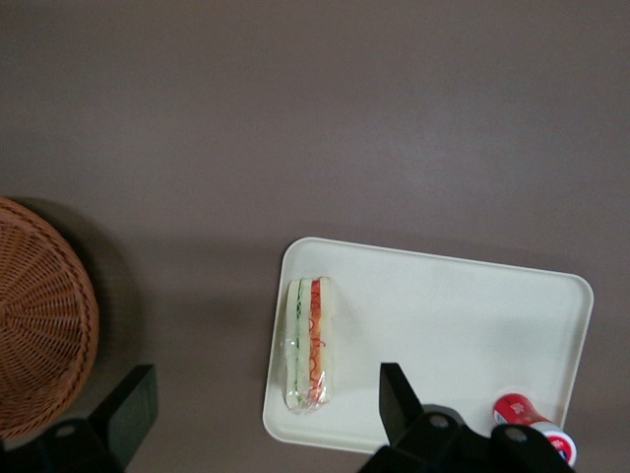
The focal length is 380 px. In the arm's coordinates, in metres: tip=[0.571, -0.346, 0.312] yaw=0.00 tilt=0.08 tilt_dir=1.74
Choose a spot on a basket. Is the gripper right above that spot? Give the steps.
Basket: pixel (45, 315)
Spot straight below the gripper: (309, 262)
Gap right in the image ≈ -0.324 m
Gap up in the image ≈ -0.061 m
Image right, in the arm's axes = (cos(yaw), sin(yaw)) = (cos(0.00), sin(0.00)) = (1.000, 0.000)
Image up, in the arm's axes = (-sin(yaw), cos(yaw)) = (0.000, 1.000)
Move = gap right * image right + gap up * image up = -0.324 * (1.000, 0.000) + (-0.061) * (0.000, 1.000) = (-0.324, -0.061) m
New position = tip + move = (0.571, -0.346) + (-0.324, -0.061) = (0.247, -0.407) m
Distance to move = sqrt((-0.324)^2 + (-0.061)^2) = 0.330 m
Lined up (within 0.02 m)? 0.330 >= 0.02, so no
